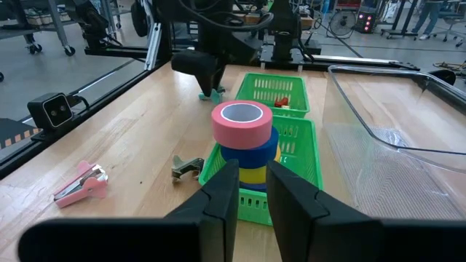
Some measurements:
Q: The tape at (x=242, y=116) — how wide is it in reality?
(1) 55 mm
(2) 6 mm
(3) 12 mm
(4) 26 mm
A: (1)
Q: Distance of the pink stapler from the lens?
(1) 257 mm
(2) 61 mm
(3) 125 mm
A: (1)
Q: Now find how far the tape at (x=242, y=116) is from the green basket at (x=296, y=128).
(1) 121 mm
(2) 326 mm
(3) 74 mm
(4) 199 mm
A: (1)
